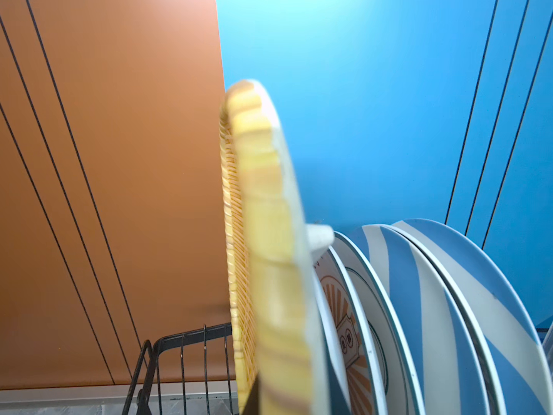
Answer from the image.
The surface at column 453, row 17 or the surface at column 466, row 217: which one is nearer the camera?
The surface at column 453, row 17

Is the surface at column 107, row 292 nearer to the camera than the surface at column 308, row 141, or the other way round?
The surface at column 308, row 141

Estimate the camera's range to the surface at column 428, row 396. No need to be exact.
16 cm

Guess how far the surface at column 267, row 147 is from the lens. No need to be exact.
7 cm

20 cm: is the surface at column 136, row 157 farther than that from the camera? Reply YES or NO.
YES

